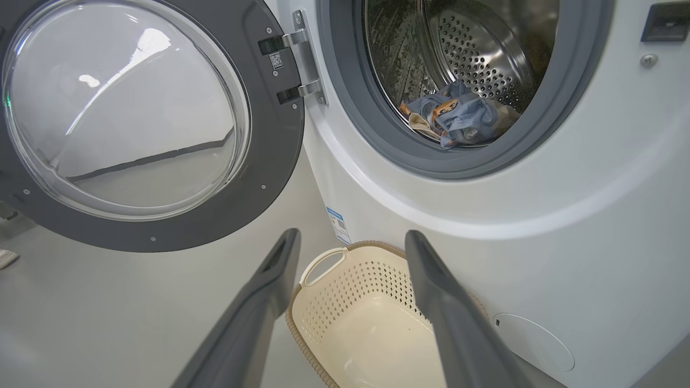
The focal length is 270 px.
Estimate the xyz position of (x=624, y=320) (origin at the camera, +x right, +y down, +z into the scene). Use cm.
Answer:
(25.7, 12.0, 22.5)

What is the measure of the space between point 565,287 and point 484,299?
0.12 m

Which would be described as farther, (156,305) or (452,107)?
(156,305)

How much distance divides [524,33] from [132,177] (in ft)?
2.26

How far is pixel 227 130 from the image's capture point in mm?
390

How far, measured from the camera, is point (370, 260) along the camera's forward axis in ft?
1.67

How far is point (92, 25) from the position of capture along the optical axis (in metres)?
0.29

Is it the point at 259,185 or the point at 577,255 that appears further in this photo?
the point at 259,185

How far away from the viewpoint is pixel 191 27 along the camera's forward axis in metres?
0.33

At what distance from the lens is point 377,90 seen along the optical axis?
0.43 m

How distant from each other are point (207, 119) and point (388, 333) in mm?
477

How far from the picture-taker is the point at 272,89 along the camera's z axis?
405 mm

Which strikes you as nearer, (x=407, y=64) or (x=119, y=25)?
(x=119, y=25)

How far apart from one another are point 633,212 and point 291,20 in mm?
451

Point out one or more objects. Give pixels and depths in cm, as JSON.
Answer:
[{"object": "steel drum", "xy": [474, 59], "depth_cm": 52.6}]

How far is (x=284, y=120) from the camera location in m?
0.43

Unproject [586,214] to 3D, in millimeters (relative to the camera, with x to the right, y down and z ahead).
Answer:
(201, 20, 212)

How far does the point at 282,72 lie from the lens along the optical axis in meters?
0.40
